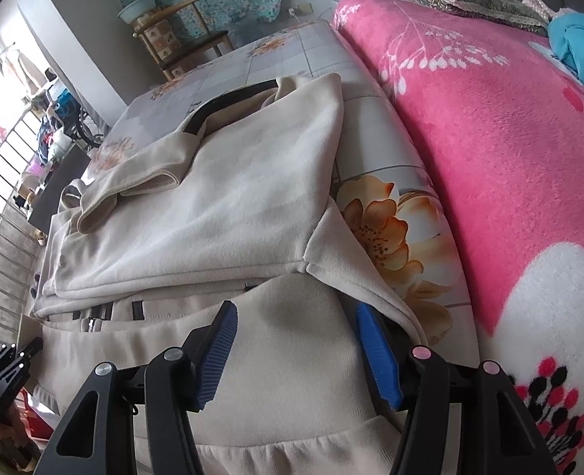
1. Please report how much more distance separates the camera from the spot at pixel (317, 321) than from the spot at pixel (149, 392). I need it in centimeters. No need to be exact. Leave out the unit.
7
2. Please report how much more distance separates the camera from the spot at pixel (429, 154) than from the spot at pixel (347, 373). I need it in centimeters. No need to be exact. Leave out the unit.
7
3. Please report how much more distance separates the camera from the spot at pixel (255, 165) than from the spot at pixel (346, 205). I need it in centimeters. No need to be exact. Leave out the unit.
3
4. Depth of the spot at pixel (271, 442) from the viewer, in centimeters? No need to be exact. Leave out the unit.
10
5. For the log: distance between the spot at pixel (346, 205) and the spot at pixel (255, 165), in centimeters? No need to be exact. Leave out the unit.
8
